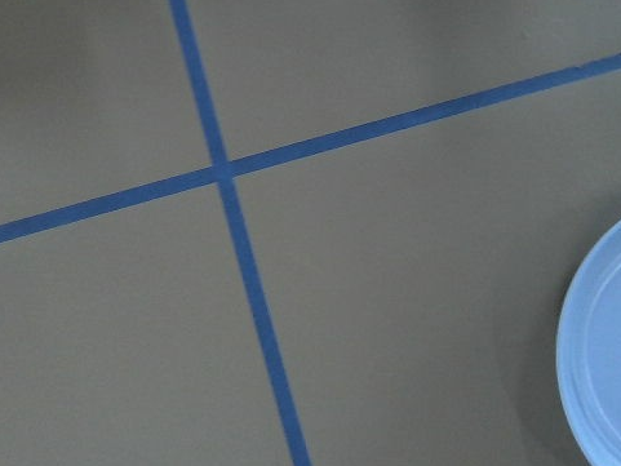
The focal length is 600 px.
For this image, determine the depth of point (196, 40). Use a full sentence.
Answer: The distance between the camera and point (196, 40) comes out to 36.7cm.
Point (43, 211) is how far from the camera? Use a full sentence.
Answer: From the lens, point (43, 211) is about 35.9cm away.
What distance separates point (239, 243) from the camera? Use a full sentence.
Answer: Relative to the camera, point (239, 243) sits at a depth of 36.2cm.
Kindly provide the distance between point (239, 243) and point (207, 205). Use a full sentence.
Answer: The direct distance between point (239, 243) and point (207, 205) works out to 2.9cm.
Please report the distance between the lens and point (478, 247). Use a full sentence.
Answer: Point (478, 247) is at a depth of 36.6cm.
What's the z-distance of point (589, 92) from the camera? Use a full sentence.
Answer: The camera sees point (589, 92) at a depth of 37.3cm.
